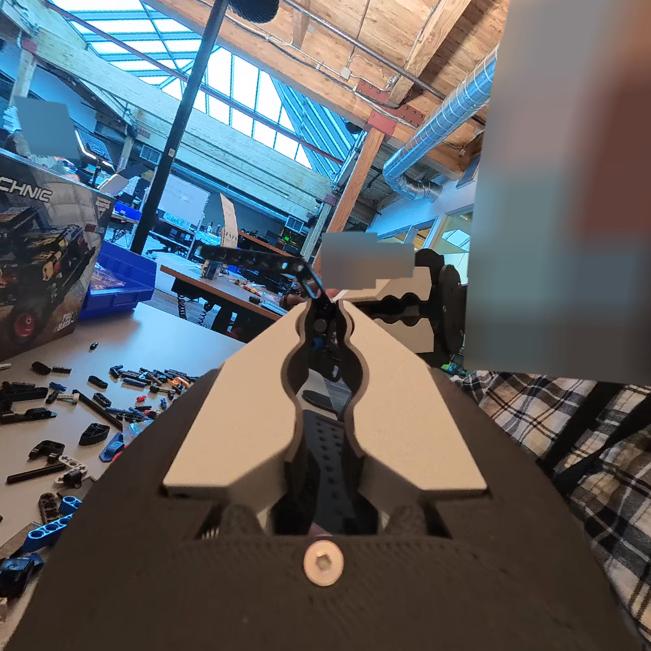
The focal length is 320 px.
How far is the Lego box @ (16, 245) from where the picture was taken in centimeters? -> 28.5 cm
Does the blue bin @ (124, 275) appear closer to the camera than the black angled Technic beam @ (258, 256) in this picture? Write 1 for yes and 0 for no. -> 0
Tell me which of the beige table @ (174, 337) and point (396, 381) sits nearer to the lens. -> point (396, 381)
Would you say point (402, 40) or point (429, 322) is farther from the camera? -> point (402, 40)
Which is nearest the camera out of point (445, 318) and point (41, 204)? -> point (445, 318)
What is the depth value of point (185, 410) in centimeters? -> 8.0 cm
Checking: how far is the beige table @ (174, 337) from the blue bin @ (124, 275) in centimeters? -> 18.1 cm
